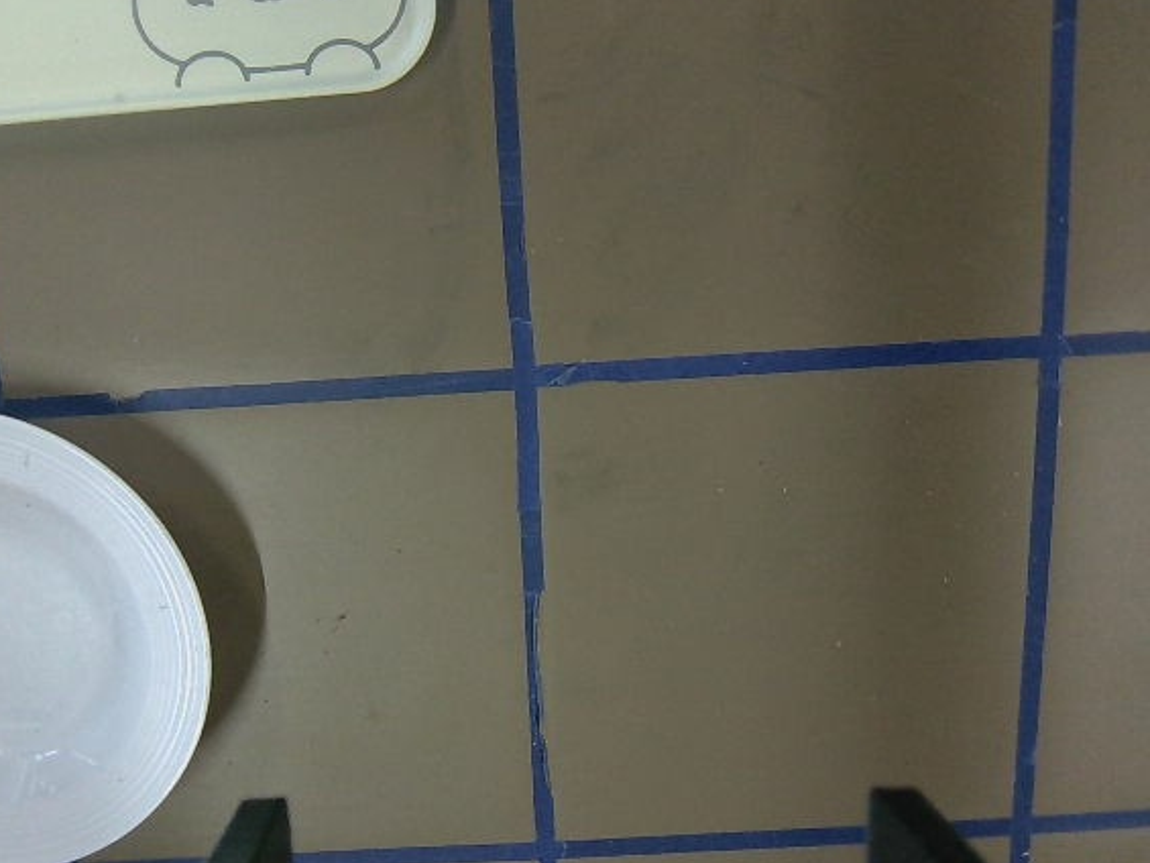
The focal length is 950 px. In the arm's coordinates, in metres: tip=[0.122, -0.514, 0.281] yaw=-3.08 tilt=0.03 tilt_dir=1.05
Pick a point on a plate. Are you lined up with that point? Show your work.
Plate: at (31, 640)
Where the gripper would land: (539, 511)
Offset right in the picture: about -0.247 m
Offset up in the picture: about -0.058 m
Picture right, in the arm's axes = (cos(yaw), sin(yaw)) = (cos(-3.08), sin(-3.08)) = (-0.998, -0.062)
Picture up, in the arm's axes = (-sin(yaw), cos(yaw)) = (0.062, -0.998)
Move = offset right * picture right + offset up * picture up = -0.247 * (-0.998, -0.062) + (-0.058) * (0.062, -0.998) = (0.243, 0.073) m
Target = tip + move = (0.122, -0.514) + (0.243, 0.073) = (0.365, -0.441) m
Distance to move = sqrt(0.243^2 + 0.073^2) = 0.254 m
Lined up (within 0.02 m)? 0.254 >= 0.02, so no
